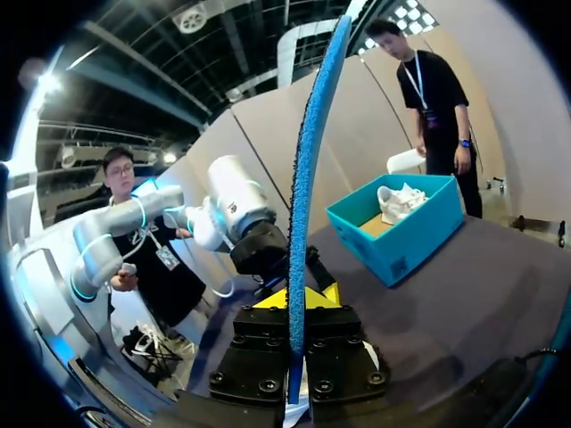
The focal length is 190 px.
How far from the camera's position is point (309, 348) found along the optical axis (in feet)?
0.214

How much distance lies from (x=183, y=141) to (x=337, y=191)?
604.9cm

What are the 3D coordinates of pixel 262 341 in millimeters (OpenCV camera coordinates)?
(-15, 52, 68)

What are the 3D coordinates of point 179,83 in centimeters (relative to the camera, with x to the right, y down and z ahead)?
(-312.2, -358.4, 322.2)

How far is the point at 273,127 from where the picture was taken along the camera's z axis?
1553 mm

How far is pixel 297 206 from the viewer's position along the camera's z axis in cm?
6.9

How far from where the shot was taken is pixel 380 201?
0.599m

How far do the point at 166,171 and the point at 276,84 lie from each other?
16.726 feet

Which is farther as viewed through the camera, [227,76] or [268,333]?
[227,76]

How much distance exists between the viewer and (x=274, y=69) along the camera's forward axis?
4.495 metres

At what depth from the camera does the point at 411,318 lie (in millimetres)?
274

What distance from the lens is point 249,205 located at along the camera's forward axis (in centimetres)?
31.5

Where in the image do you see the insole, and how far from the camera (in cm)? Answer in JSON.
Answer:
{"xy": [306, 177], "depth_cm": 6.6}

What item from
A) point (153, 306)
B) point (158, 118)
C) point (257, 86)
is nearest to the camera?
point (153, 306)

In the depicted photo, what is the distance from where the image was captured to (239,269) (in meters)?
0.245

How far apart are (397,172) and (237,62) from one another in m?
5.146

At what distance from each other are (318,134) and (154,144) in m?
7.046

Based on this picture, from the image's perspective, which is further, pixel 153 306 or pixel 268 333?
pixel 153 306
